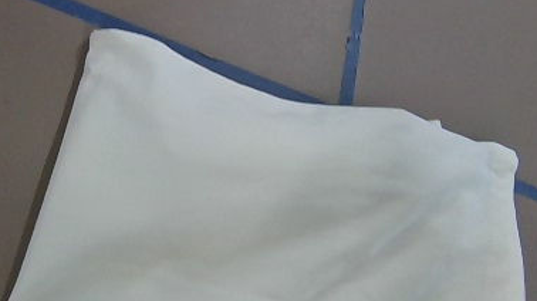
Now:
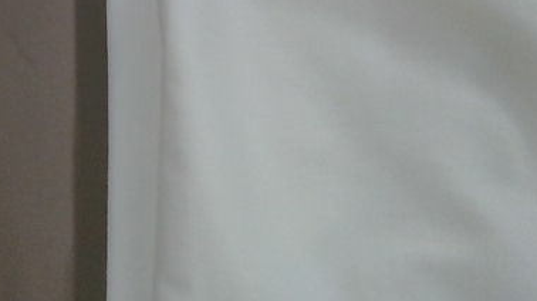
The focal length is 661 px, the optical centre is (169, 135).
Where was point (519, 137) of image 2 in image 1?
[227, 215]
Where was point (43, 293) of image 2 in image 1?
out of view
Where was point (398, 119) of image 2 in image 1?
[152, 186]
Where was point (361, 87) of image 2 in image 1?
[135, 162]
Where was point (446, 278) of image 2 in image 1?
[149, 282]
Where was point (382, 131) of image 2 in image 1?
[139, 190]
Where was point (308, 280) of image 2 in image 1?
[63, 258]
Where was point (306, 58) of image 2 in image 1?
[107, 138]
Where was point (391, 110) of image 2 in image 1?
[149, 179]
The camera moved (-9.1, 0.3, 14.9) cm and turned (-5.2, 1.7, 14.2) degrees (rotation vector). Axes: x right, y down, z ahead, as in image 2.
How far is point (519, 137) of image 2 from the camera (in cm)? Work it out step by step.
Match in image 1: (227, 215)
Lens distortion: small
Corrected for the turn = (227, 215) rotated by (5.2, -1.7, -14.2) degrees = (218, 141)
Disparity in x = 218 − 519 = -301 px
Pixels from centre = 218 − 169 = 49 px
Depth = (focal length × move right − pixels from centre × move ahead) ÷ disparity = (661 × (-9.1) − 49 × 14.9) ÷ (-301) = (-6015.1 − 730.1) ÷ (-301) = -6745.2 ÷ (-301) = 22.4 cm
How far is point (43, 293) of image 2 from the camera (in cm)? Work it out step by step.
Match in image 1: out of view, so can't triangulate
Depth by eye ≈ 17.5 cm
